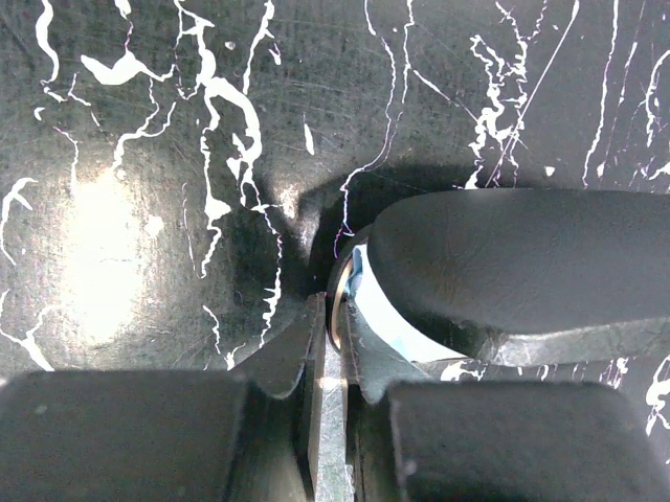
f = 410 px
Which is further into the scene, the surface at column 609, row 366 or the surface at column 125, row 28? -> surface at column 609, row 366
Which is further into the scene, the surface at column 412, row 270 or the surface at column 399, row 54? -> surface at column 399, row 54
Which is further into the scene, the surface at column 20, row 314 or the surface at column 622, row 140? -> surface at column 622, row 140
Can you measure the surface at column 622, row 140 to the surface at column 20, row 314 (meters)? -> 0.241
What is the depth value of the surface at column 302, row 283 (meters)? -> 0.152
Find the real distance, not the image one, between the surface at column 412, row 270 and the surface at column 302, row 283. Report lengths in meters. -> 0.049
